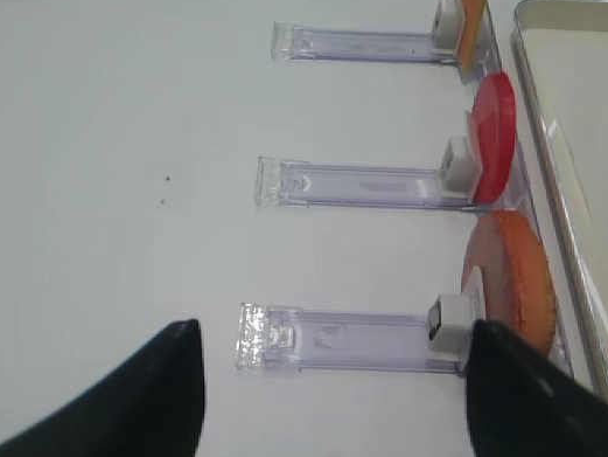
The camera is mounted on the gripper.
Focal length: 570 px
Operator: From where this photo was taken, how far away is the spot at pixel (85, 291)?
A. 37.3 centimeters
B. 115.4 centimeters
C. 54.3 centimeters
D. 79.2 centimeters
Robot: A.
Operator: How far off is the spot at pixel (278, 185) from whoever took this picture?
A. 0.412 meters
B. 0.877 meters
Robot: A.
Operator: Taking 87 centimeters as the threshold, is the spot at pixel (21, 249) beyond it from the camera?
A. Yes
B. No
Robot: B.
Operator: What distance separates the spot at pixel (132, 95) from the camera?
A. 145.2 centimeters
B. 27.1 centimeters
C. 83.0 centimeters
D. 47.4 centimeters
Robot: D.
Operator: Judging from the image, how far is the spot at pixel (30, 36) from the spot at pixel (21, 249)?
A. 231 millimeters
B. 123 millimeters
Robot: A.
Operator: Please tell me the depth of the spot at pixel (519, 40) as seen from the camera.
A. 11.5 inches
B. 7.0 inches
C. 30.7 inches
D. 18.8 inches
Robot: D.
